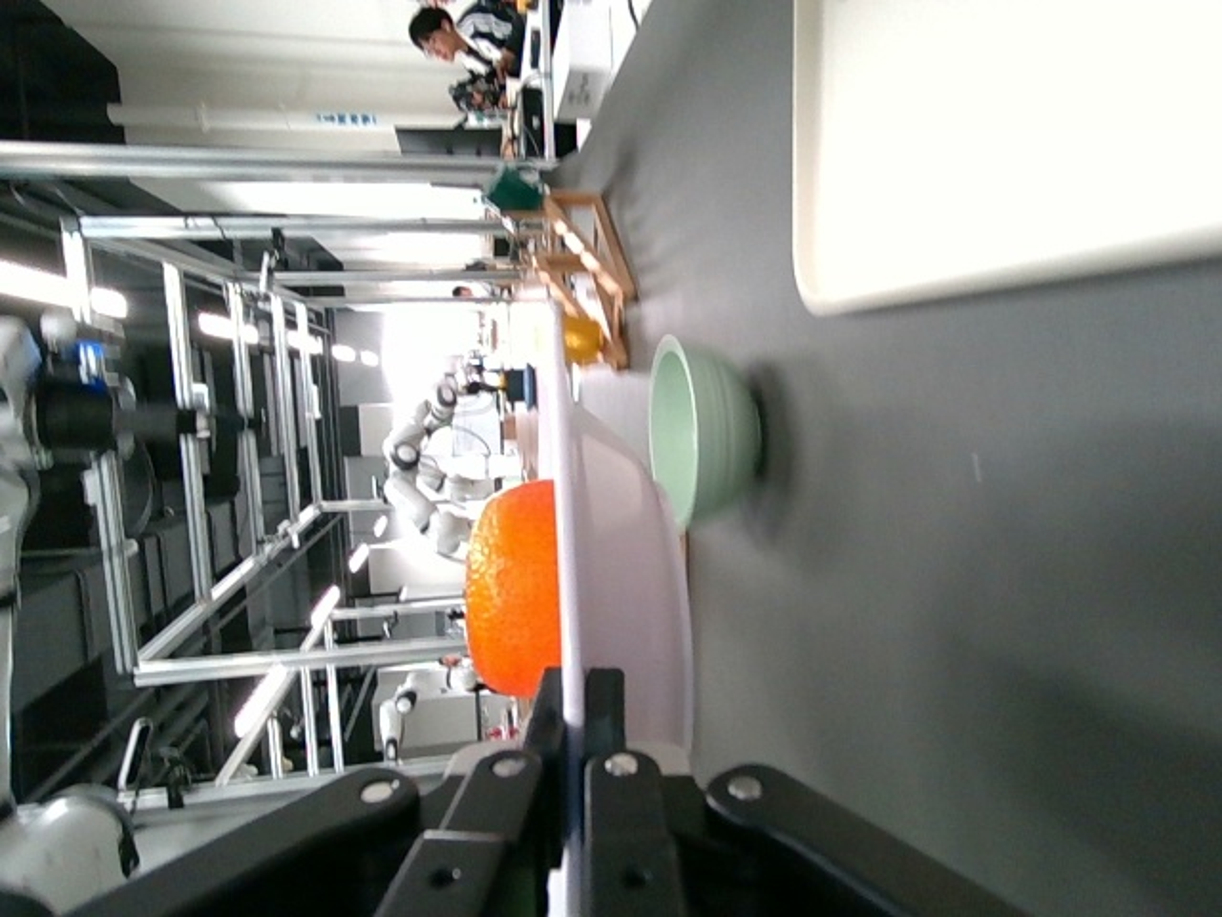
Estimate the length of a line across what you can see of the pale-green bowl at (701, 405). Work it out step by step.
Real span ≈ 11.2 cm
Edges: (705, 350), (705, 516)
Apparent span = 516 - 350 = 166 px
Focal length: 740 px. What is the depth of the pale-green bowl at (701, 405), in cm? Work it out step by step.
Depth = focal length · real span / apparent span = 740 · 11.2 / 166 = 49.9 cm
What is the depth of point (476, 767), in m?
0.119
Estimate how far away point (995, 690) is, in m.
0.277
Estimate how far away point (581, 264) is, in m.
1.033
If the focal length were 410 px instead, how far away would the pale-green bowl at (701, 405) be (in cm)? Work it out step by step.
Depth = focal length · real span / apparent span = 410 · 11.2 / 166 = 27.7 cm
